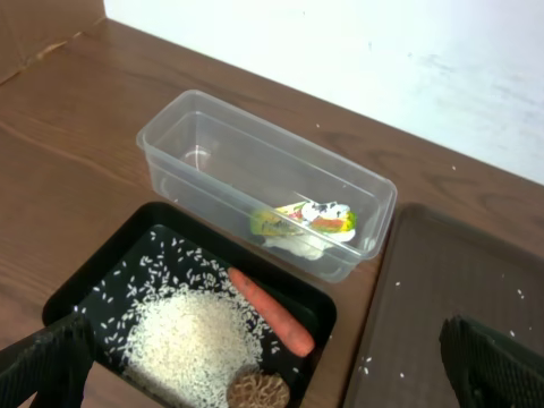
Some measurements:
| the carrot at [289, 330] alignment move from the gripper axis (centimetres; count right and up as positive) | [2.0, -23.4] |
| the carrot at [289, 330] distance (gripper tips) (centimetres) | 33.2 |
